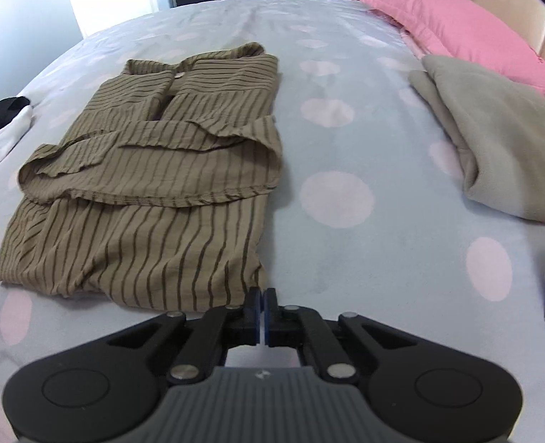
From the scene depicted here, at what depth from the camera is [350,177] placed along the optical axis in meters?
0.254

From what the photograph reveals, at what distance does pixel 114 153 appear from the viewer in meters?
0.234

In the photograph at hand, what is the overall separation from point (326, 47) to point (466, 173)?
0.398 metres

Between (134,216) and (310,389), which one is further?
(134,216)

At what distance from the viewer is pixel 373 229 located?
8.66 inches

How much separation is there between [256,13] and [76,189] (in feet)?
2.673

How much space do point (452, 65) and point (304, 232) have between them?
1.229 feet

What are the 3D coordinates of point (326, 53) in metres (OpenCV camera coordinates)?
(0.108, -0.334, 0.443)

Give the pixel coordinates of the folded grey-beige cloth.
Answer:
(493,144)

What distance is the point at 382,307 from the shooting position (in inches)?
7.13

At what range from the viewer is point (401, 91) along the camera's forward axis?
1.198 ft

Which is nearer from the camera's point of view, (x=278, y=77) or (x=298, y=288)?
(x=298, y=288)

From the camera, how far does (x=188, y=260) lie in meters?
0.185

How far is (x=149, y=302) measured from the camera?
176 millimetres

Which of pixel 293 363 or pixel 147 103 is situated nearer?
pixel 293 363

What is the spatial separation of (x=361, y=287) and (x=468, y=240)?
0.133 m

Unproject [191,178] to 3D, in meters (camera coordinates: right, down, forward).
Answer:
(-0.071, -0.038, 0.221)

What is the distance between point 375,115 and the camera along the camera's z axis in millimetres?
319

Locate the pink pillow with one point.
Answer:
[464,29]
